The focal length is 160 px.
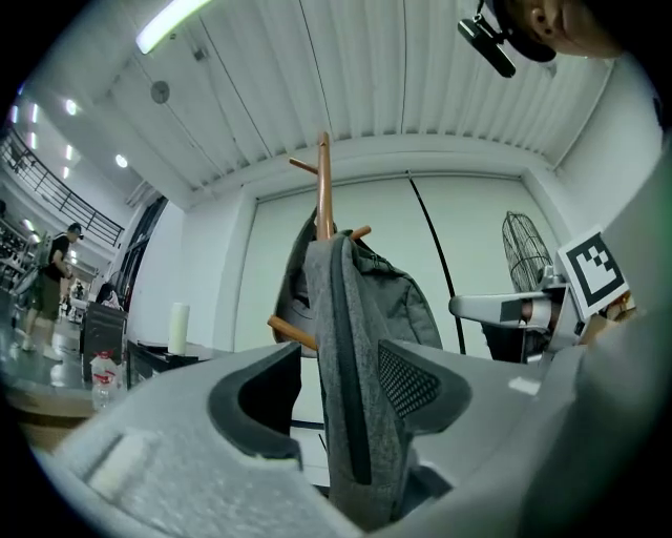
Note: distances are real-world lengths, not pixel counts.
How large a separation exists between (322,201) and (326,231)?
0.076m

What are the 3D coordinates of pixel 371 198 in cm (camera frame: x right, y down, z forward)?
(32.7, -67.6, 145.8)

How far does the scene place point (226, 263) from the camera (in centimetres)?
123.3

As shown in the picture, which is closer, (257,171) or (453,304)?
(453,304)

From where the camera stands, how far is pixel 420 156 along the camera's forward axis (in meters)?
1.348

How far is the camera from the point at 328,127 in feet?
4.262

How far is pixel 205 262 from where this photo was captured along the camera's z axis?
1.280 metres

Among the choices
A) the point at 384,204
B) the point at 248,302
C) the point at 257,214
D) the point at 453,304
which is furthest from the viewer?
the point at 257,214

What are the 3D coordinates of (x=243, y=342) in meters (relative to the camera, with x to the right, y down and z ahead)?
(-0.758, 0.602, 1.091)

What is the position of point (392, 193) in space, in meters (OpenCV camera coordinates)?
(0.540, -0.728, 1.444)

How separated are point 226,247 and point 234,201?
2.094 ft

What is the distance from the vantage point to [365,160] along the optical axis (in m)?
1.414

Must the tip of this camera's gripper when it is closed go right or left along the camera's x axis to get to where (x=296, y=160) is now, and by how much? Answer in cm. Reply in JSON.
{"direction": "left", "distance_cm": 11.9}

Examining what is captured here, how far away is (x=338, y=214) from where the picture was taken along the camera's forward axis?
1.432 metres

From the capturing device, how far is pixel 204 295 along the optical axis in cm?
113.4

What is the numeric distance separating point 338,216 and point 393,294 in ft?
4.084

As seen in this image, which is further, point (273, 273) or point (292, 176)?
point (292, 176)

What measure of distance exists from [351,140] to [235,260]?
66.57 inches

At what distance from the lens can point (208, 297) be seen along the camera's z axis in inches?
44.01

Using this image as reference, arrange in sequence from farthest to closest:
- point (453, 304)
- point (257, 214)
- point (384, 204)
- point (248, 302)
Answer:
1. point (257, 214)
2. point (384, 204)
3. point (248, 302)
4. point (453, 304)

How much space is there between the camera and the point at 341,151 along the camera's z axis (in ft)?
4.681

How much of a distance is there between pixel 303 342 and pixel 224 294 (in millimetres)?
1306

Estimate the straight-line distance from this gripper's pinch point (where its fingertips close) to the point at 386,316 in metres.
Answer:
0.194

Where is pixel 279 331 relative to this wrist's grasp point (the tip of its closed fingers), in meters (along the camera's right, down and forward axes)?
(-0.094, 0.042, 0.108)

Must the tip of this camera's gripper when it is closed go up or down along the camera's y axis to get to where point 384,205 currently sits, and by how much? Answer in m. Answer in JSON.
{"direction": "up", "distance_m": 0.633}

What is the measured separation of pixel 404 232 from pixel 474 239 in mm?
634
